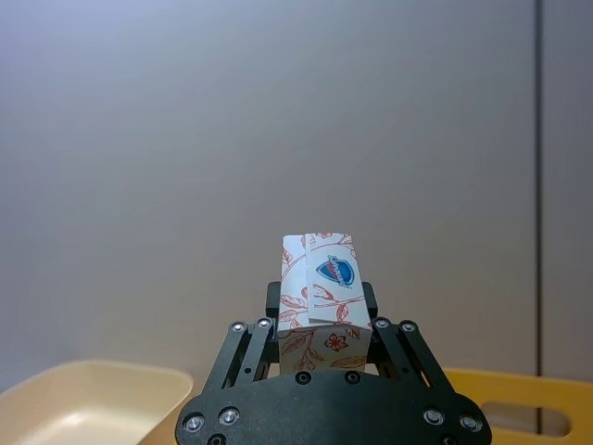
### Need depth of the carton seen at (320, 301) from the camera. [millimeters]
146mm

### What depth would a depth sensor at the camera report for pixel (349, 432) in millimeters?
104mm

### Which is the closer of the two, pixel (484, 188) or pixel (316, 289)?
Pixel (316, 289)

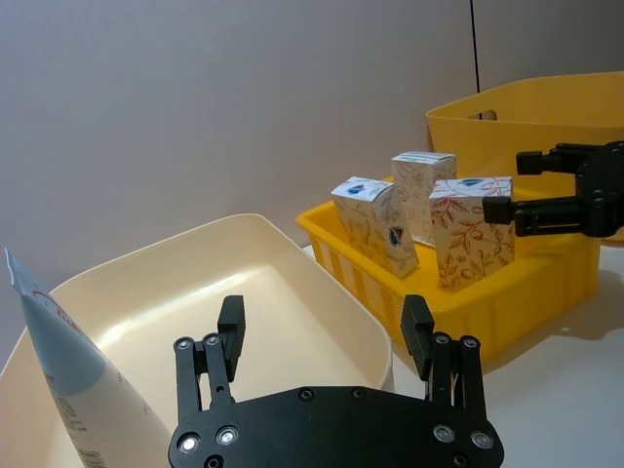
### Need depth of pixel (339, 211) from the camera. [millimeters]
391mm

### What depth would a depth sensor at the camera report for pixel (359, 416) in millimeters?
117mm

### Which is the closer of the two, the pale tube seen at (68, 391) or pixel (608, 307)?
The pale tube seen at (68, 391)

